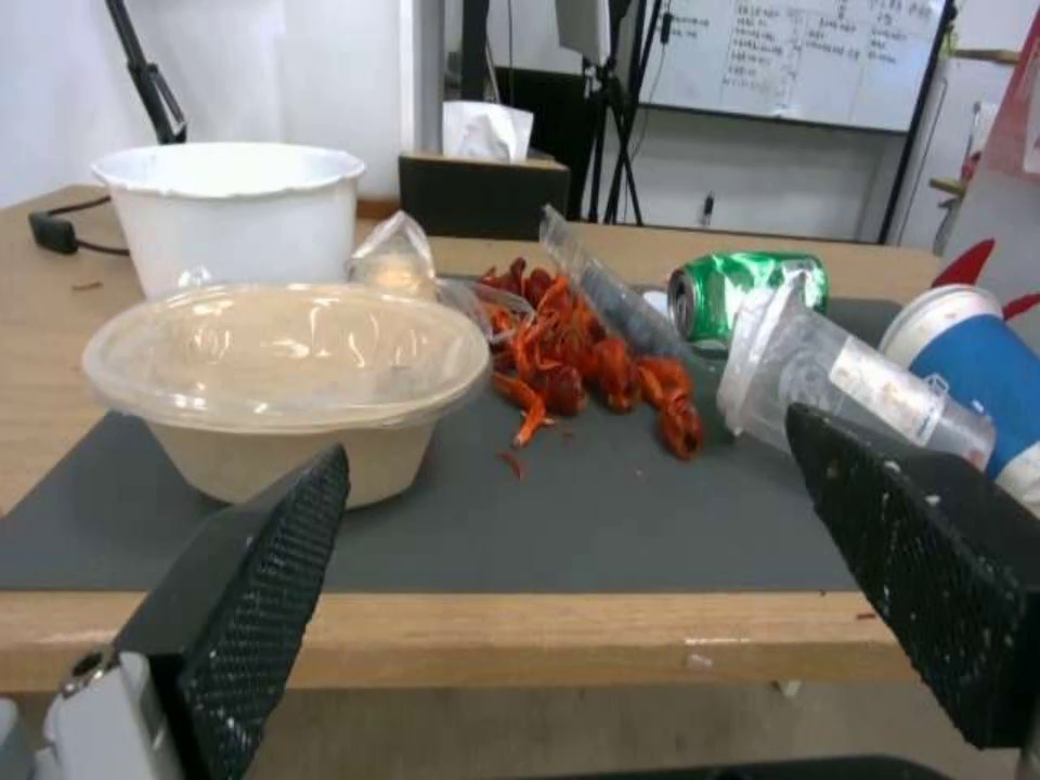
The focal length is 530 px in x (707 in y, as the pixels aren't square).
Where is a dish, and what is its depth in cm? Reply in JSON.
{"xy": [281, 368], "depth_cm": 34.0}
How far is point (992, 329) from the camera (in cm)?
36.9
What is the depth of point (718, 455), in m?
0.372
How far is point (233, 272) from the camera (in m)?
0.440
